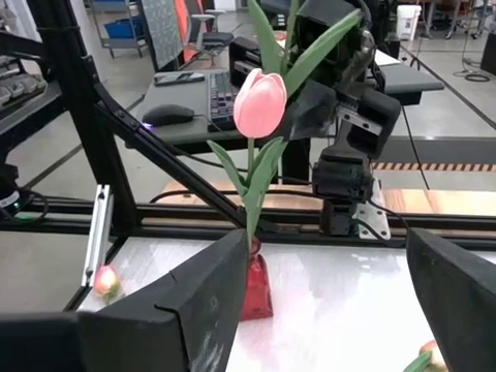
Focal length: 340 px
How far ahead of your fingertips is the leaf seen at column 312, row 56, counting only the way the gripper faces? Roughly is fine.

Approx. 0.18 meters

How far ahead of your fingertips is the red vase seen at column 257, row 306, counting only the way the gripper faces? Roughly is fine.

Approx. 0.25 meters

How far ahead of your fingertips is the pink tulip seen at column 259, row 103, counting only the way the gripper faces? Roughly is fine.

Approx. 0.12 meters

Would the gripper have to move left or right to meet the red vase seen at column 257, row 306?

Left

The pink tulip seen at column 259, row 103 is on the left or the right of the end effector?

Left

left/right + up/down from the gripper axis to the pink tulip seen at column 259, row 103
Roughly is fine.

0.03 meters left / 0.03 meters up

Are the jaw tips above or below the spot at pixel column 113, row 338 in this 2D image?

Above

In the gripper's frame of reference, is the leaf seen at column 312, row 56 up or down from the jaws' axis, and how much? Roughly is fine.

0.06 meters up

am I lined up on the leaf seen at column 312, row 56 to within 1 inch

No

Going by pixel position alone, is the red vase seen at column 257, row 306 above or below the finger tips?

Below

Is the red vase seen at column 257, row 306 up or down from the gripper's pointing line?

Down

